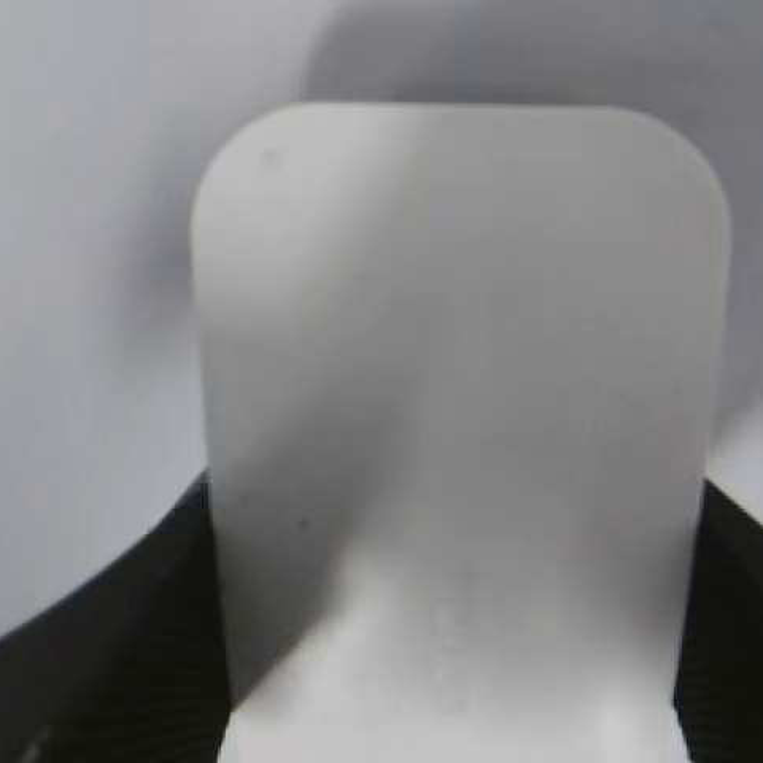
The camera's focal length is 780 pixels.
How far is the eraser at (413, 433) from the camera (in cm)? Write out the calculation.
Actual size ≈ 6.1 cm
Opposite edges: (205, 433), (709, 433)
Size in pixels = 709 - 205 = 504 px
Depth = focal length · actual size / size in pixels = 780 · 6.1 / 504 = 9.4 cm
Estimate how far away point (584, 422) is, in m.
0.093
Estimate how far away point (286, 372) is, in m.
0.092
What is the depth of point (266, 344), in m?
0.091
